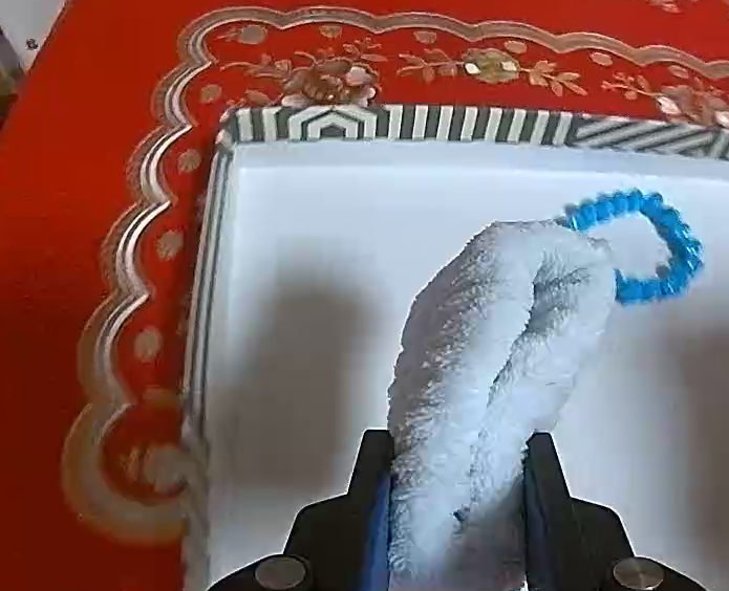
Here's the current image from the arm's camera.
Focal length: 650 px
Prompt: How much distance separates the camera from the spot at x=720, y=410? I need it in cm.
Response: 22.7

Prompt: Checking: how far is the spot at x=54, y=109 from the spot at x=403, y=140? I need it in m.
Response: 0.184

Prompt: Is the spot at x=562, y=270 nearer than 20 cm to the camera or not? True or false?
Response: True.

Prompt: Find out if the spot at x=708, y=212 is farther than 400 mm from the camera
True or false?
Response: False.

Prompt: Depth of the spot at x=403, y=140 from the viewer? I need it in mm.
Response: 262

